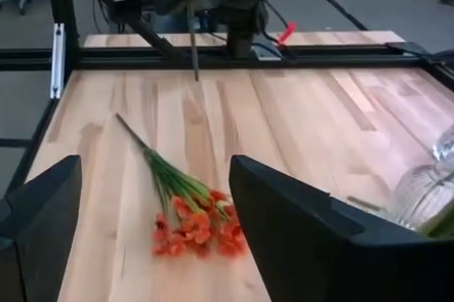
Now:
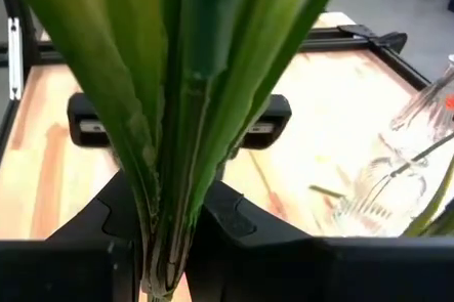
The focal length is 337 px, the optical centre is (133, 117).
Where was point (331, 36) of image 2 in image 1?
[378, 53]
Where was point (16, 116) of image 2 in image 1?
[55, 112]
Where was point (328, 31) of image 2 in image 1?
[375, 47]
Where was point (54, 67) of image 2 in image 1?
[93, 72]
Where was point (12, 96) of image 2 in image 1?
[52, 95]
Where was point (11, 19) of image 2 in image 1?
[57, 24]
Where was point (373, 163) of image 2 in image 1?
[415, 171]
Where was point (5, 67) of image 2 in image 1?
[48, 70]
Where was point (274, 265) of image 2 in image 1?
on the gripper
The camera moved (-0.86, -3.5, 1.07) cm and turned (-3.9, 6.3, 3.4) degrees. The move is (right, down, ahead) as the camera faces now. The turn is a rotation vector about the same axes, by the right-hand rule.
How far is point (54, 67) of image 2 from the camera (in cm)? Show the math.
In image 1: (93, 72)
Lens distortion: small
Corrected for the turn = (93, 72) rotated by (3.9, -6.3, -3.4) degrees = (51, 51)
Parallax in y = 51 - 67 = -16 px
Pixels from centre = 51 - 117 = -66 px
Depth = (focal length * move down - pixels from centre * move ahead) / parallax = (337 * (-3.5) - (-66) * 1.07) / (-16) = (-1179.5 - (-70.62)) / (-16) = -1108.88 / (-16) = 69.3 cm
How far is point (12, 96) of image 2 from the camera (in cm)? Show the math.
In image 1: (52, 95)
Lens distortion: small
Corrected for the turn = (52, 95) rotated by (3.9, -6.3, -3.4) degrees = (9, 77)
Parallax in y = 77 - 96 = -19 px
Pixels from centre = 77 - 117 = -40 px
Depth = (focal length * move down - pixels from centre * move ahead) / parallax = (337 * (-3.5) - (-40) * 1.07) / (-19) = (-1179.5 - (-42.8)) / (-19) = -1136.7 / (-19) = 59.8 cm
